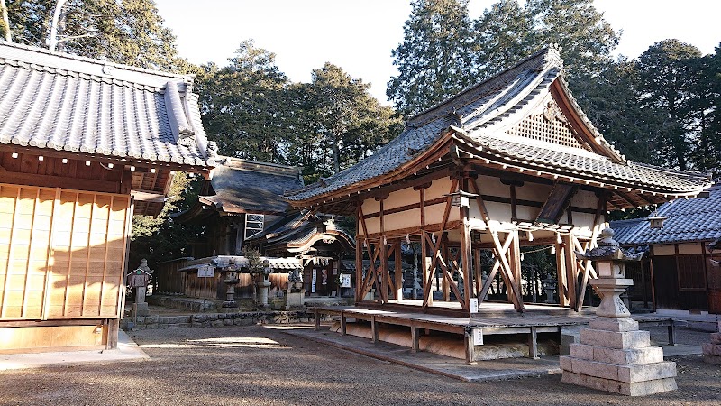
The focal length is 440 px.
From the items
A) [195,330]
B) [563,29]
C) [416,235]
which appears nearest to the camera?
[416,235]

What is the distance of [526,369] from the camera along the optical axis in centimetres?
762

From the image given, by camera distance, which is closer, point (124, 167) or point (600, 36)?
point (124, 167)

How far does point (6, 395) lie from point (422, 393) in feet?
17.6

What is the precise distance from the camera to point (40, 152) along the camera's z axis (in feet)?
23.3

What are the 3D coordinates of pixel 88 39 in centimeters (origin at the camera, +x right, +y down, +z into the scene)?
(-1684, -1014, 2702)

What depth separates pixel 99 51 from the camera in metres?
26.9

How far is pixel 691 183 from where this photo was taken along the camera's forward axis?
1123cm

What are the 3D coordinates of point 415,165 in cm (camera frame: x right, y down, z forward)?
(115, -79, 920)

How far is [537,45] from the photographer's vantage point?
33.4m

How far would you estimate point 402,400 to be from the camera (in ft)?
19.2

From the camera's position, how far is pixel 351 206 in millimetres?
14078

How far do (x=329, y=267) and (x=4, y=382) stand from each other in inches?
720

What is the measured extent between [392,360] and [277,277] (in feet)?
46.7

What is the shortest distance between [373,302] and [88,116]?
827 centimetres

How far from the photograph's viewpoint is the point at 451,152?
7.88 m

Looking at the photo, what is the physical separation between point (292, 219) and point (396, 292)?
13542 mm

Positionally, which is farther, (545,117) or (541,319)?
(545,117)

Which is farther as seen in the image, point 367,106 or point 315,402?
point 367,106

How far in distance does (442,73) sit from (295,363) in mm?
33157

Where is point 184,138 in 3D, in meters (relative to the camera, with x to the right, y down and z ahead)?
(-3.50, -1.28, 8.65)

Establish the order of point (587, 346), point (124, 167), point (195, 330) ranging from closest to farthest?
point (587, 346), point (124, 167), point (195, 330)

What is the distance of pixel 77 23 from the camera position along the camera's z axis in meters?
26.9
